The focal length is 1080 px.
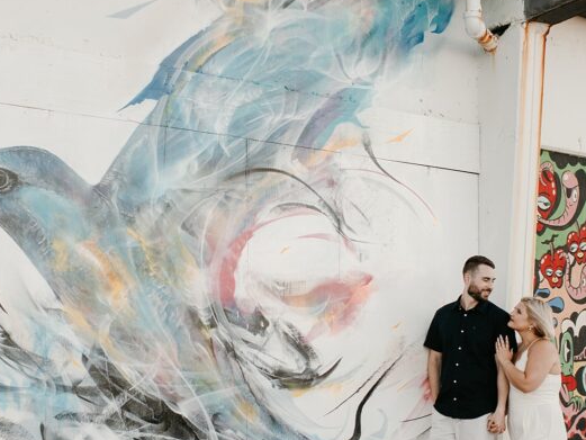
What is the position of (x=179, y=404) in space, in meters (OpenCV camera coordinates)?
(-0.56, 0.91, 5.29)

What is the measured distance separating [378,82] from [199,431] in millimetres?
2262

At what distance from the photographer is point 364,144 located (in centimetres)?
617

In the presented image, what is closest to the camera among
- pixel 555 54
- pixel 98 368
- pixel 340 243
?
pixel 98 368

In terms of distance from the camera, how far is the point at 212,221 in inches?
217

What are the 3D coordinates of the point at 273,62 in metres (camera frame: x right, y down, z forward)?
(-0.10, -0.84, 5.84)

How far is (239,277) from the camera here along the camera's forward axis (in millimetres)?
5585

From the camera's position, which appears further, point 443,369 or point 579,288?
point 579,288

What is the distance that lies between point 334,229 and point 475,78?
4.92ft

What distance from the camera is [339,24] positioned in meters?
6.12

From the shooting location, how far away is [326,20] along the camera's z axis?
239 inches

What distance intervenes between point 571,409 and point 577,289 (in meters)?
0.80

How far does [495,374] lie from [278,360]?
51.2 inches

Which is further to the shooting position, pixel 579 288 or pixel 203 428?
pixel 579 288

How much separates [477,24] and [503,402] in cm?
221

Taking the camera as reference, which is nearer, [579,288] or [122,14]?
[122,14]

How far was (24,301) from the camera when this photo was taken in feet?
16.0

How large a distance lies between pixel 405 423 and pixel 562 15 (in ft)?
8.49

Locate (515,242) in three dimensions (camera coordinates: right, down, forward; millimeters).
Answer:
(1336, 136, 6505)

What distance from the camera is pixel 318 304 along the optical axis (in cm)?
589

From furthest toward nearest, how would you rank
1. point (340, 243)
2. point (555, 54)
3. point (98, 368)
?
point (555, 54) > point (340, 243) > point (98, 368)

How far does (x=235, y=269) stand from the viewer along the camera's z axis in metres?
5.58

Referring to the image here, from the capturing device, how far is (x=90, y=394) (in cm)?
502
